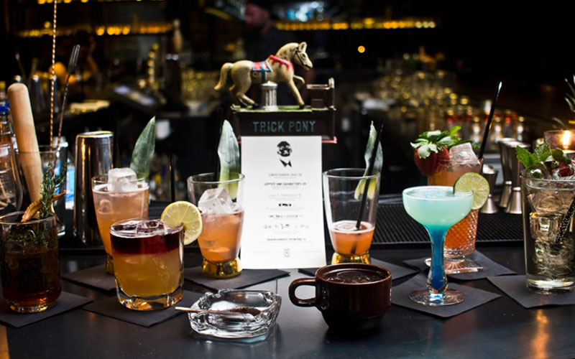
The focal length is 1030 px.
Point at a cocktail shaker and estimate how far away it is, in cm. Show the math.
Pixel: (84, 174)
Opposite edges: (84, 243), (97, 131)
Apparent span = sqrt((97 - 84)^2 + (243 - 131)^2) = 113 px
Real span: about 16.9 cm
Distance = focal length * real span / apparent span = 1030 * 16.9 / 113 = 154.0 cm
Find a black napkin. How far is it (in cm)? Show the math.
Pixel: (140, 315)
Opposite edges: (83, 308), (199, 298)
Apparent span = sqrt((199 - 83)^2 + (308 - 298)^2) = 116 px
Real span: about 14.7 cm
Distance = focal length * real span / apparent span = 1030 * 14.7 / 116 = 130.5 cm
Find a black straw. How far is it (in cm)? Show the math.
Pixel: (367, 180)
Opposite edges: (351, 252), (382, 120)
Apparent span = sqrt((382 - 351)^2 + (252 - 120)^2) = 136 px
Real span: about 18.4 cm
Distance = focal length * real span / apparent span = 1030 * 18.4 / 136 = 139.4 cm
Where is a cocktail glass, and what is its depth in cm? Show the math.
Pixel: (437, 226)
Opposite edges: (435, 186), (437, 305)
Apparent span = sqrt((437 - 435)^2 + (305 - 186)^2) = 119 px
Real span: about 14.9 cm
Distance = focal length * real span / apparent span = 1030 * 14.9 / 119 = 129.0 cm
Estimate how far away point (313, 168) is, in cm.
150.2
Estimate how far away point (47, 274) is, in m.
1.295
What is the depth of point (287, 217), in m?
1.492
